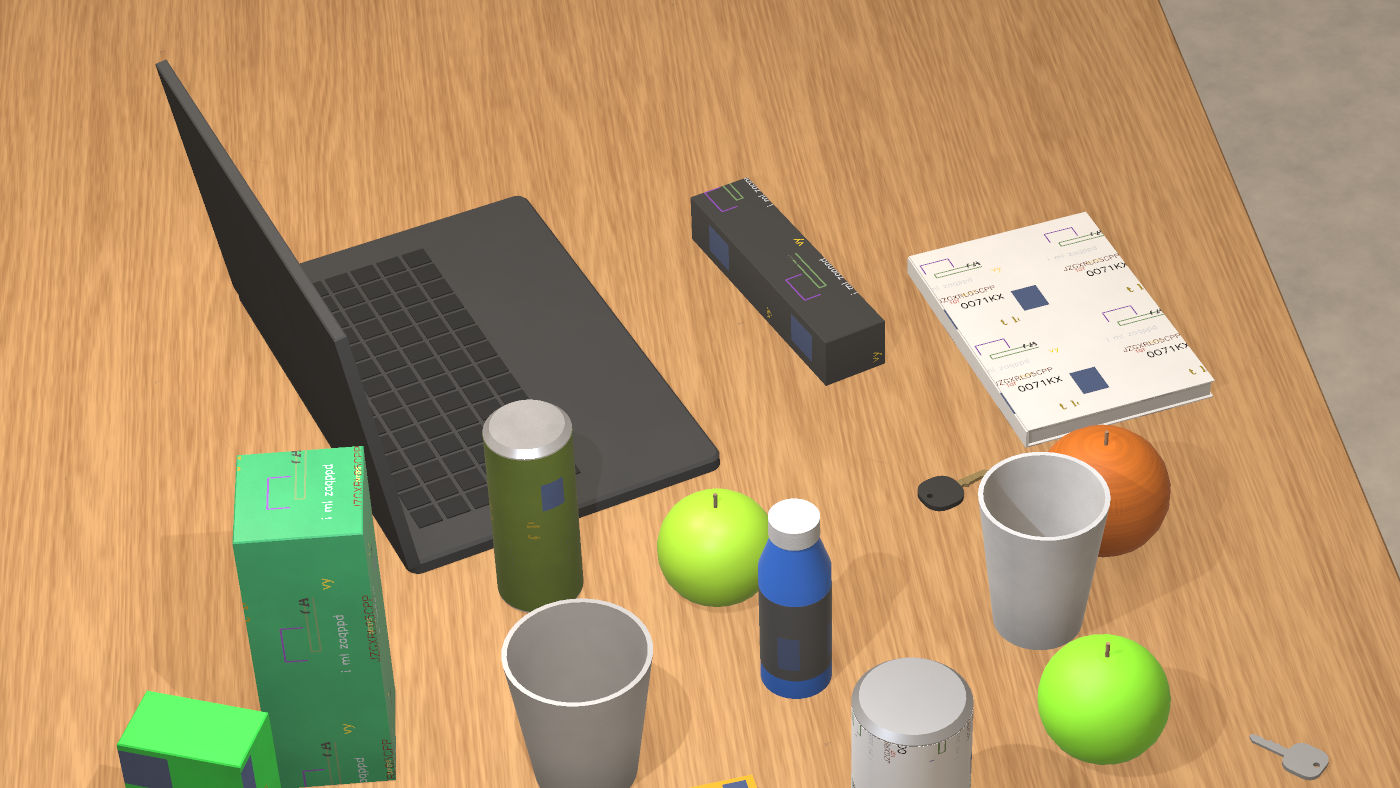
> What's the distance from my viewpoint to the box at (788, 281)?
2.14 m.
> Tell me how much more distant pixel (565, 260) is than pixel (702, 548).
0.29 m.
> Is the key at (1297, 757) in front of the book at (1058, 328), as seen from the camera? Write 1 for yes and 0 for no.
1
